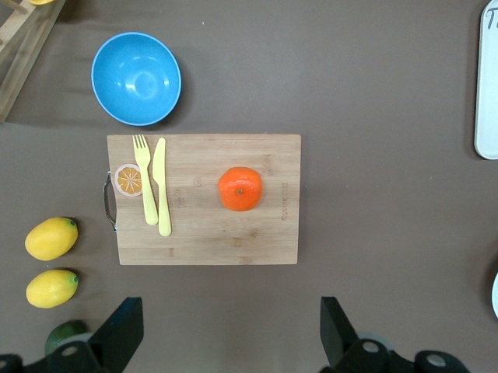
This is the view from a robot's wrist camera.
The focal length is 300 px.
Query: how far is the wooden cutting board at (x=212, y=235) from the orange at (x=241, y=184) in real life
Reply in plain English.
Result: The actual distance between the orange at (x=241, y=184) and the wooden cutting board at (x=212, y=235) is close to 130 mm.
Query: how wide would u say the orange at (x=241, y=184) is
Reply in plain English.
Result: The span of the orange at (x=241, y=184) from edge to edge is 69 mm.
Query: Please compare the orange at (x=241, y=184) and the wooden cutting board and say which is nearer to the camera. Reply in plain English.
Result: Looking at the orange at (x=241, y=184) and the wooden cutting board, what sits nearer the lens is the orange.
